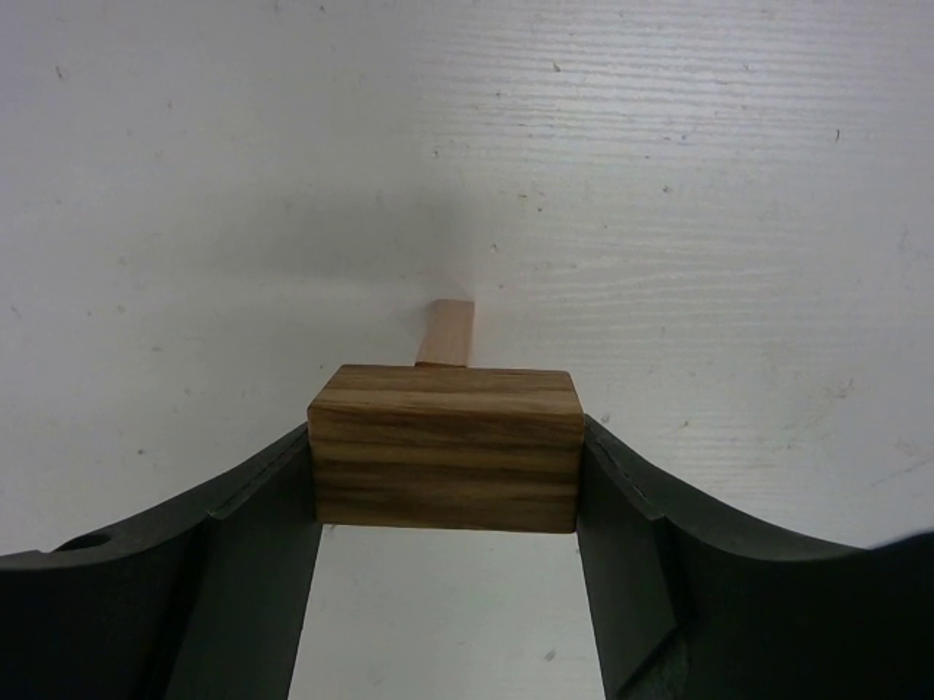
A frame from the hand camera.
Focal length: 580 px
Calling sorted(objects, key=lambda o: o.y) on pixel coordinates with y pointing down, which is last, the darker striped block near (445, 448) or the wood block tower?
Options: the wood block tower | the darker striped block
the darker striped block
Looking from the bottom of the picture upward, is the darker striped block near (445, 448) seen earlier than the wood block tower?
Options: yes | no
yes
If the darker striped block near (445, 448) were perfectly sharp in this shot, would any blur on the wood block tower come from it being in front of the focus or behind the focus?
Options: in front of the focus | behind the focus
behind the focus
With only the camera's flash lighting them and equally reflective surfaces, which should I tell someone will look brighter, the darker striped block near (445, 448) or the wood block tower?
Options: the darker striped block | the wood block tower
the darker striped block
